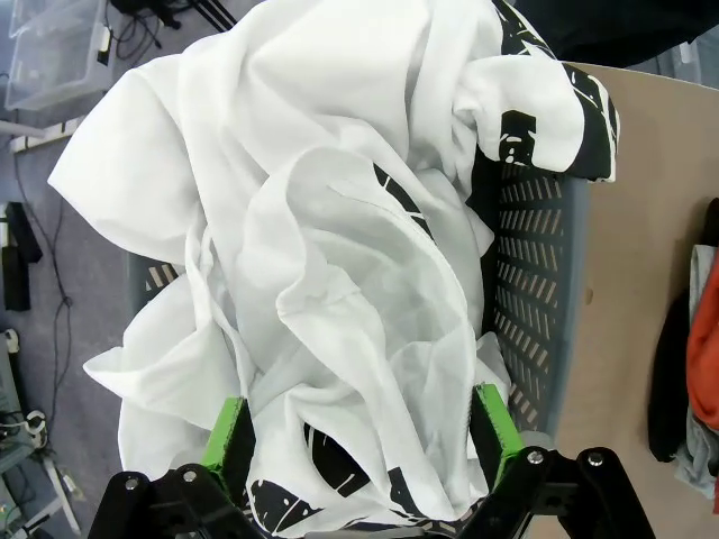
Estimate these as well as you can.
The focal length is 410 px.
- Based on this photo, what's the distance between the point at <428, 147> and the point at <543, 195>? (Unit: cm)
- 6.7 centimetres
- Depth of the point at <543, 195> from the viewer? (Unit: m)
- 0.195 metres
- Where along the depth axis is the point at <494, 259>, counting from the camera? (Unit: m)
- 0.273 metres
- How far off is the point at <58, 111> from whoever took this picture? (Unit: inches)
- 47.7 inches
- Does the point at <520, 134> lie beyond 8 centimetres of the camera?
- yes
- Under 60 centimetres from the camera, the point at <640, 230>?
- yes
